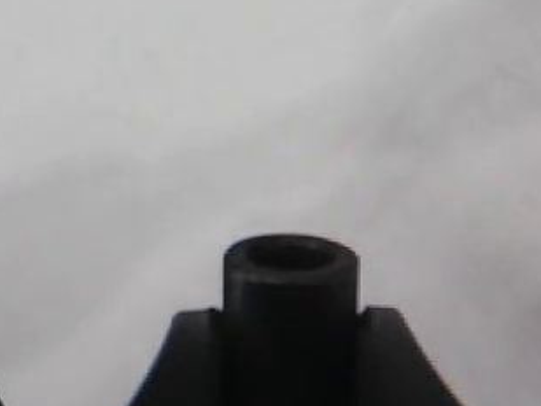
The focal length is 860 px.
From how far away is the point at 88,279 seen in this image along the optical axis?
1.548 ft

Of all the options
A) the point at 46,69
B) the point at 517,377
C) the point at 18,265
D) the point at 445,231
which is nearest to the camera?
the point at 517,377

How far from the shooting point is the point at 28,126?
55.4 cm

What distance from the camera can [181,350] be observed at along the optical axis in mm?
106

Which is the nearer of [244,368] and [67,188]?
[244,368]

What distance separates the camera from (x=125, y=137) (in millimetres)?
506

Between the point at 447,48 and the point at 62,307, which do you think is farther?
the point at 62,307

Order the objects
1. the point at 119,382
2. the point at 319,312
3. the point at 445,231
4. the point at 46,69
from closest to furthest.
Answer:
the point at 319,312, the point at 445,231, the point at 119,382, the point at 46,69

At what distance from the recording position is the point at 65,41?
0.57 m

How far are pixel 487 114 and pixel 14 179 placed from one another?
29.5cm

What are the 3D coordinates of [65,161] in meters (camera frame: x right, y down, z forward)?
(-0.123, -0.025, 0.522)

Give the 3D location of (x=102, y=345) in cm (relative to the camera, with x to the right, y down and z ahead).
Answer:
(-8.4, 7.1, 44.8)

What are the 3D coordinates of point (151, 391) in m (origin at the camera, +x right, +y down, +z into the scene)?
(-0.013, 0.020, 0.097)

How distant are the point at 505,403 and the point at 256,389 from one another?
0.850ft

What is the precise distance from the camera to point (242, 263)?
11.1 centimetres

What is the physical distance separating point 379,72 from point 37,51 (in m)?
0.26

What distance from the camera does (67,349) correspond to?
45.8 cm

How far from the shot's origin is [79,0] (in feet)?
1.92

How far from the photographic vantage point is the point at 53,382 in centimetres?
45.3

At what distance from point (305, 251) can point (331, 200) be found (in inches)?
11.96

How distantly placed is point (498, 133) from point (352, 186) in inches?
2.86

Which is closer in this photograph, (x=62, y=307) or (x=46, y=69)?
(x=62, y=307)

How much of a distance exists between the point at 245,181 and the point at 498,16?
0.497 feet
